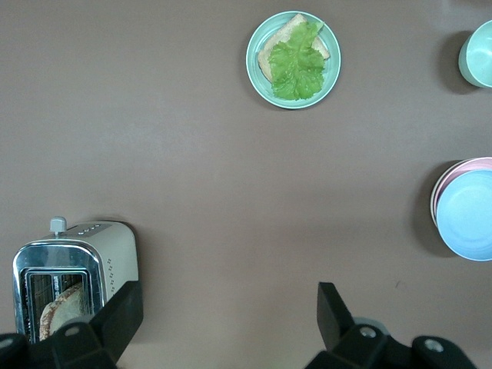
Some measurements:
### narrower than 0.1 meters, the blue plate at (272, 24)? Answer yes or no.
no

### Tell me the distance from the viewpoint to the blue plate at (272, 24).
0.619 meters

